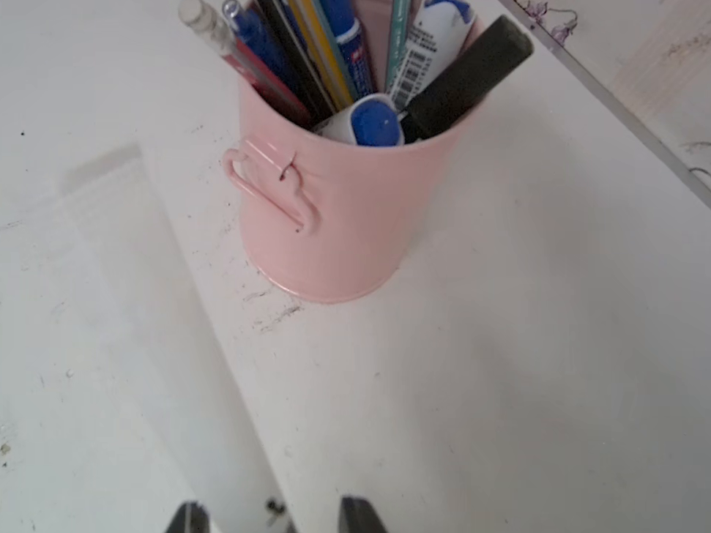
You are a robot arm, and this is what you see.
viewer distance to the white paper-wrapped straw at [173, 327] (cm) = 23
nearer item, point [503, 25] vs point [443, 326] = point [503, 25]
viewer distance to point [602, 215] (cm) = 32
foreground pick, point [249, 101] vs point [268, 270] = point [249, 101]
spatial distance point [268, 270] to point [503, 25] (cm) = 14
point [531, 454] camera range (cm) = 25
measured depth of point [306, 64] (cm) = 19
